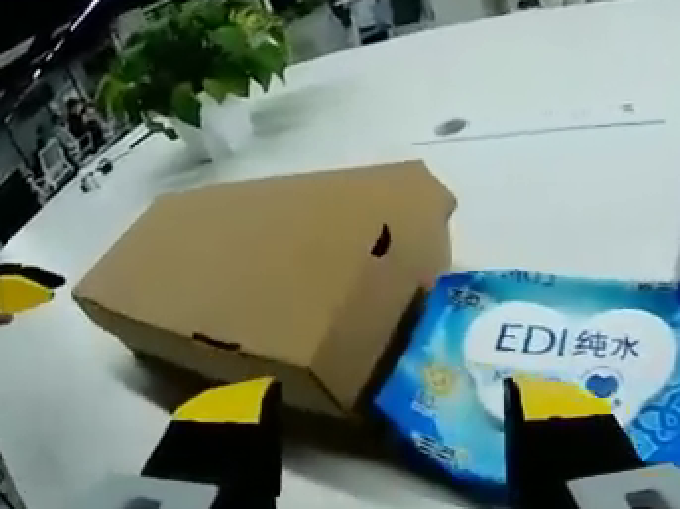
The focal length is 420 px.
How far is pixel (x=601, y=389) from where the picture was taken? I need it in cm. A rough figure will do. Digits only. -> 16
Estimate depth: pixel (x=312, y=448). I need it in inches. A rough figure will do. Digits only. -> 10
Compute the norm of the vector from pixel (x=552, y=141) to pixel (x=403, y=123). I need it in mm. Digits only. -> 220
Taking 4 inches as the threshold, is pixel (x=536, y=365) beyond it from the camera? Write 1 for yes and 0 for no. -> 1
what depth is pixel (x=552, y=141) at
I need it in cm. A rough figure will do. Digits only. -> 37
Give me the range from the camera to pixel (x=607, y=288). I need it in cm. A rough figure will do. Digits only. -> 19
